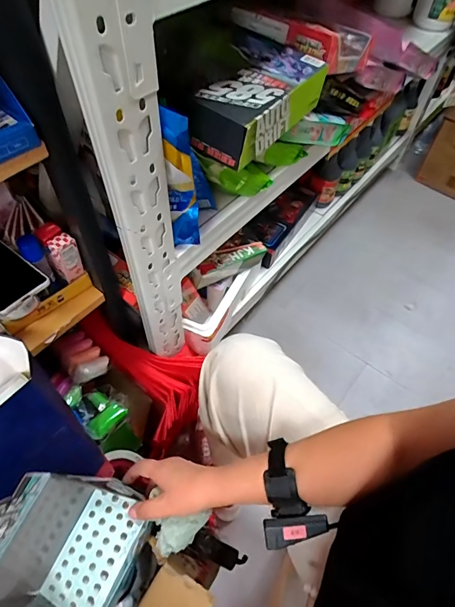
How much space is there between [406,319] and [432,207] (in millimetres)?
551

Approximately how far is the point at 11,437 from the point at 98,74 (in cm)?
36.8

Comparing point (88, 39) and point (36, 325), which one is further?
point (36, 325)

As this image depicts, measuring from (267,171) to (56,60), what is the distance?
0.44m

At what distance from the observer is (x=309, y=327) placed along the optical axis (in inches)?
45.65

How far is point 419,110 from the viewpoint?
1.30m

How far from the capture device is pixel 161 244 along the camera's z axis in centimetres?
54.1

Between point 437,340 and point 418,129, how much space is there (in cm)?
80.0

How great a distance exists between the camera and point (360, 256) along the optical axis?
132.3 cm

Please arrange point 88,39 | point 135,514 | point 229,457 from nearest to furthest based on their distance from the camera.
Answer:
point 88,39, point 135,514, point 229,457

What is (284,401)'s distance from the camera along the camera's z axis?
1.774 ft

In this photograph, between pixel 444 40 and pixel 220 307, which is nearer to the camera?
pixel 220 307

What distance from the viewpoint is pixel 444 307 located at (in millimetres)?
1193

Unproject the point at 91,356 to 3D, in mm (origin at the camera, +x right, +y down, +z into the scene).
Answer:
(-268, 105, 739)

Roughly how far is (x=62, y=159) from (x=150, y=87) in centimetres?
13.9

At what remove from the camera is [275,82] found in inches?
21.07

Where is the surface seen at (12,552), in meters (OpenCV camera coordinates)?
(-0.270, 0.312, 0.471)

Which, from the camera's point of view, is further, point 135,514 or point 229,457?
point 229,457

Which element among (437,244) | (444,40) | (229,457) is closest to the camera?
(229,457)

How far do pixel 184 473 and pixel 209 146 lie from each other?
16.78 inches

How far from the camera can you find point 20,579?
1.518 feet

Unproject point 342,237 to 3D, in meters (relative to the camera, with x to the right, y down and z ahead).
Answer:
(0.397, -0.227, 1.296)

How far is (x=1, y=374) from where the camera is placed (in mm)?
534
